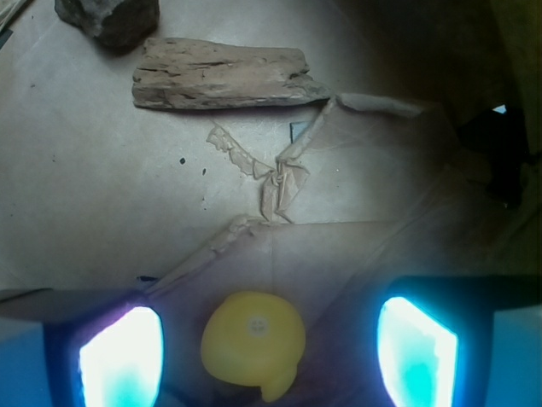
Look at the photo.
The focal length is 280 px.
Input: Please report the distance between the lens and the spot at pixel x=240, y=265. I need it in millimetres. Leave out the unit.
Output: 105
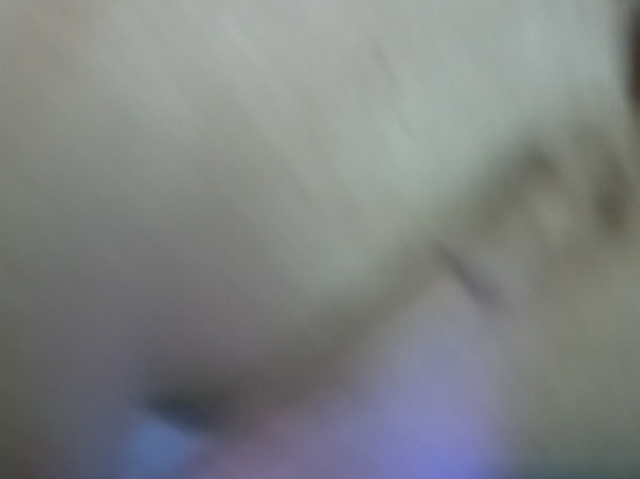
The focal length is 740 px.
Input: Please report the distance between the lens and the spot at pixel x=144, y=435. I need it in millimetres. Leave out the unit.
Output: 68
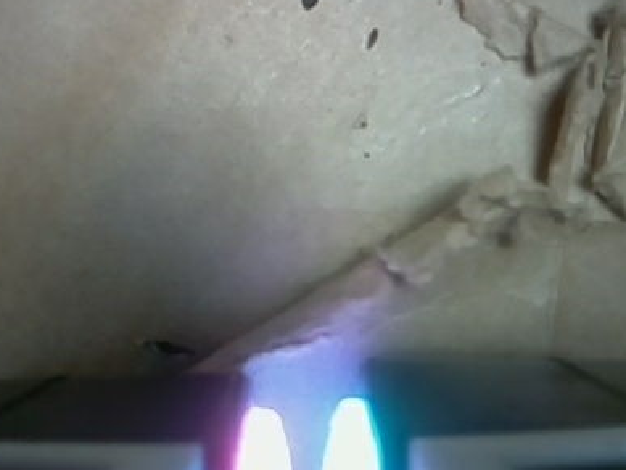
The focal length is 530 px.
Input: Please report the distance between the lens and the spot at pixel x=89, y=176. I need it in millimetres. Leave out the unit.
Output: 59
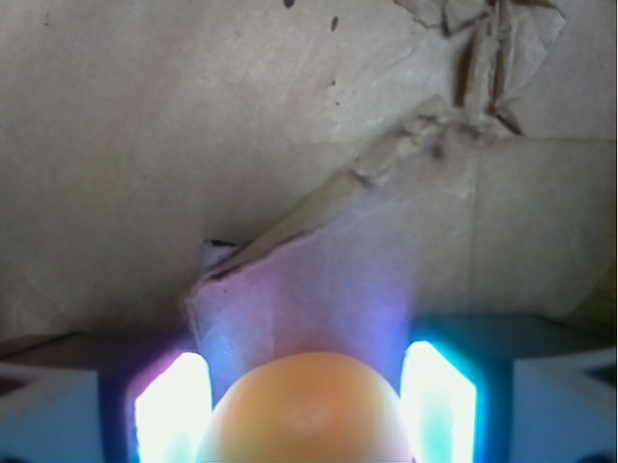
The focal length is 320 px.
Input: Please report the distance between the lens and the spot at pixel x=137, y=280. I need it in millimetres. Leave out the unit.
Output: 60
